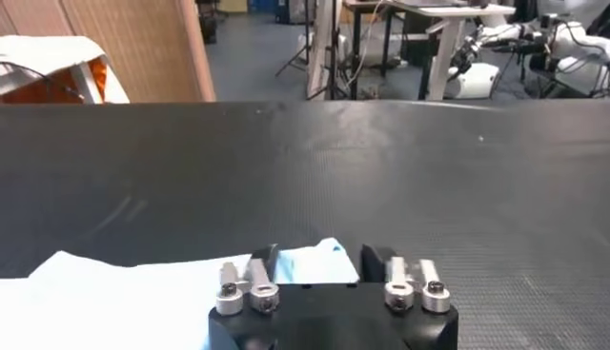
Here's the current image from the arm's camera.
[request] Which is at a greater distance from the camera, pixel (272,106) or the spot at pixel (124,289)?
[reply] Pixel (272,106).
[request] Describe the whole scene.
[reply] A black gripper with silver metal fittings is over a dark, textured work surface, with a pale, bright piece of cloth lying at the lower left. Beyond the surface is a cluttered room with a grey floor, desks, cables and white robotic equipment. A wooden panel stands at the upper left.
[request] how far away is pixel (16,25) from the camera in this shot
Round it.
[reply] 65 inches.
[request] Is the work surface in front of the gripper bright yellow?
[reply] No, the work surface is dark.
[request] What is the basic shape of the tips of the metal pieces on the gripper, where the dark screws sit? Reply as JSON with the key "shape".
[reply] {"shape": "cylindrical"}
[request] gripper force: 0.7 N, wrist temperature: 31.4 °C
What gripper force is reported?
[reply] 0.7 N
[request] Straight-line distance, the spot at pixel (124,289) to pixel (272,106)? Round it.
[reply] 12 inches.
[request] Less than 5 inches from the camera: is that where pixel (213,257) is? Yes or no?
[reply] No.
